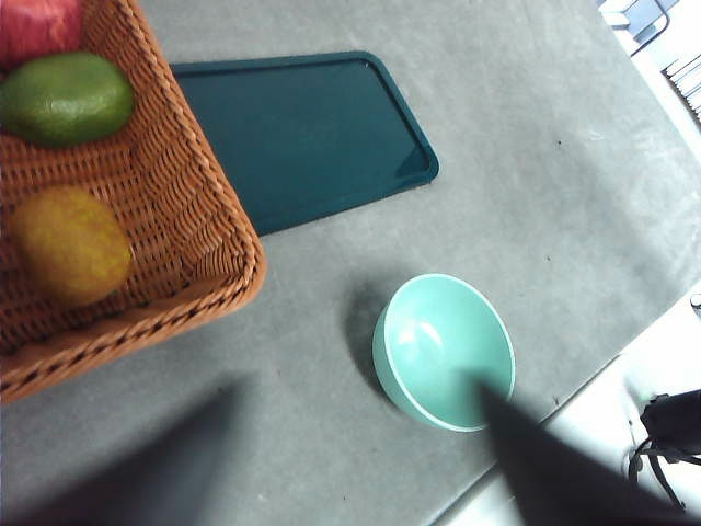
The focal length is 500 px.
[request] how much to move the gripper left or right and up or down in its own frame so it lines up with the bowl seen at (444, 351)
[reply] 7.2 centimeters right, 14.9 centimeters down.
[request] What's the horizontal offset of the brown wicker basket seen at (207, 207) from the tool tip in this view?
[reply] 10.1 centimeters left.
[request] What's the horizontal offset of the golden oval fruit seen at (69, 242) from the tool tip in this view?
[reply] 16.1 centimeters left.
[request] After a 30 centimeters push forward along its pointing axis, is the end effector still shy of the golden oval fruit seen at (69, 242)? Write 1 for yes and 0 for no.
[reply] 0
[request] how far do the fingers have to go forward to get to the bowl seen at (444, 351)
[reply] Around 26.9 centimeters.
